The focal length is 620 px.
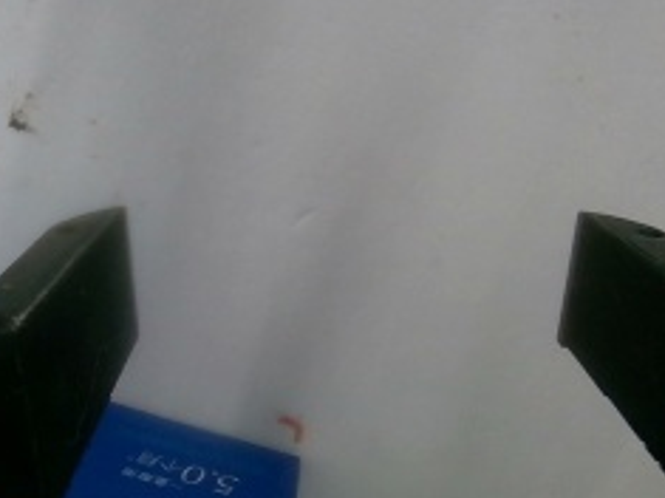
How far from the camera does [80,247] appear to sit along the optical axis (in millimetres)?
86

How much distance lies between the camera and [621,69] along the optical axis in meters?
0.191

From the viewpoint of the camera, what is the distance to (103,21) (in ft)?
0.606

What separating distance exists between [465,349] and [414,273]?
0.031 meters

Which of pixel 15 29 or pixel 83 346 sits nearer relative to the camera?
pixel 83 346

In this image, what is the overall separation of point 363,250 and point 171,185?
0.066m

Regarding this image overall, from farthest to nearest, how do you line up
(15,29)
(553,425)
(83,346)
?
1. (553,425)
2. (15,29)
3. (83,346)

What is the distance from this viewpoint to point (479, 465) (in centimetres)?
21.6

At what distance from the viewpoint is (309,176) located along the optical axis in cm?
19.5

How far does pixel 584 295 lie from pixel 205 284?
12.8 cm

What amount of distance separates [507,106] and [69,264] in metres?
0.150

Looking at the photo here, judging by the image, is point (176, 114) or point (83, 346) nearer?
point (83, 346)

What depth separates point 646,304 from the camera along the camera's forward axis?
8.9cm

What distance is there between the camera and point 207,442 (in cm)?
20.3

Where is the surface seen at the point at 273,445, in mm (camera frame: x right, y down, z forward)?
(-21, 68, 213)

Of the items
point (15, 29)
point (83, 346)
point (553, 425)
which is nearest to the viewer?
point (83, 346)

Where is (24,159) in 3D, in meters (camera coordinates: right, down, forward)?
(-0.101, -0.029, 0.193)

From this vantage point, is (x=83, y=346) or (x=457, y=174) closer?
(x=83, y=346)

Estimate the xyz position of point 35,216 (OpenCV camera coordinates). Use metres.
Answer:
(-0.099, -0.011, 0.197)

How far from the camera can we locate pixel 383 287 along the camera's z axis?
0.666 ft

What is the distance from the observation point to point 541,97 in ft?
0.630

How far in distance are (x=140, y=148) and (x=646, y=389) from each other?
0.157m
